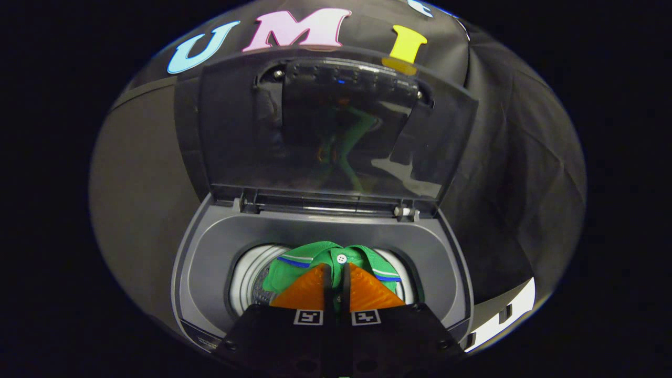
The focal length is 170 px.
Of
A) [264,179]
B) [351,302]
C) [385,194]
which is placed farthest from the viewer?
[385,194]

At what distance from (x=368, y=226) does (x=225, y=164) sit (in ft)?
0.74

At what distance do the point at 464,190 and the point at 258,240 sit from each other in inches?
32.37

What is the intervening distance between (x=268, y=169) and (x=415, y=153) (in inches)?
8.41

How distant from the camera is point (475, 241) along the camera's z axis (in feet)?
1.89

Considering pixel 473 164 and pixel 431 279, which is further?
pixel 473 164

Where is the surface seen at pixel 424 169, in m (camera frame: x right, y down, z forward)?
(0.136, -0.041, 0.249)

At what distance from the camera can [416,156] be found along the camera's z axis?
0.23 m

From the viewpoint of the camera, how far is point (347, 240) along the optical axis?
22.7 cm

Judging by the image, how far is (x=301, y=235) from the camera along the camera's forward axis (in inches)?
8.40

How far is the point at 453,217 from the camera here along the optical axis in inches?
27.47

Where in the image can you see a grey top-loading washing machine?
(210,252)

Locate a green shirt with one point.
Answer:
[336, 254]

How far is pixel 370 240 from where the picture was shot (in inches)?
9.25

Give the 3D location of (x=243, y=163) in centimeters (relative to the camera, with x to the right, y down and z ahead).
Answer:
(-13.4, -4.5, 20.4)

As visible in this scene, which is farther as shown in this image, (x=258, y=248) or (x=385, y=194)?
(x=385, y=194)

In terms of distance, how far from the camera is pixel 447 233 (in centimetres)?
22.7

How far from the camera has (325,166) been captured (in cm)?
22.4

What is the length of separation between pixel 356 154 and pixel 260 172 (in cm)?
13.4
